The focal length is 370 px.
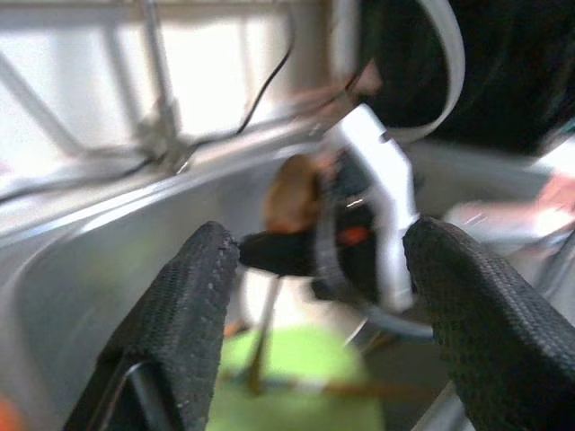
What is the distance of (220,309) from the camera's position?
7.9 cm

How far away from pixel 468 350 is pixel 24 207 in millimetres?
466

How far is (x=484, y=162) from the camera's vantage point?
1.505ft

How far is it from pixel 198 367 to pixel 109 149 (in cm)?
47.8

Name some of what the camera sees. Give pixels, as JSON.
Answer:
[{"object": "green plate", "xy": [310, 350]}, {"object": "spoon", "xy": [292, 192]}]

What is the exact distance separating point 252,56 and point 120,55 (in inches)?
8.27

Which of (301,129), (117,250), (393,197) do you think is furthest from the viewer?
(301,129)

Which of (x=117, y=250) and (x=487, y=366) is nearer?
(x=487, y=366)

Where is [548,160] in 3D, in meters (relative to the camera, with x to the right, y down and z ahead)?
(0.304, -0.070, 0.428)

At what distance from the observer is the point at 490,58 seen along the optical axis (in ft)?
1.366

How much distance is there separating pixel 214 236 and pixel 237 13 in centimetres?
55.2

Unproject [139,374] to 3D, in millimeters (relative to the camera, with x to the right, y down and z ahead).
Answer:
(-23, 24, 56)

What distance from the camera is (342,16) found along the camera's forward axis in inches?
22.92

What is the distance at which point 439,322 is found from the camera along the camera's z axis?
0.082 metres

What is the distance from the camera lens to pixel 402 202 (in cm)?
19.2

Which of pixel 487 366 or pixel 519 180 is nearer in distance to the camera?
pixel 487 366

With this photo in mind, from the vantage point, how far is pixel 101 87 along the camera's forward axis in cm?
44.3

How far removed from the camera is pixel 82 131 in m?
0.446
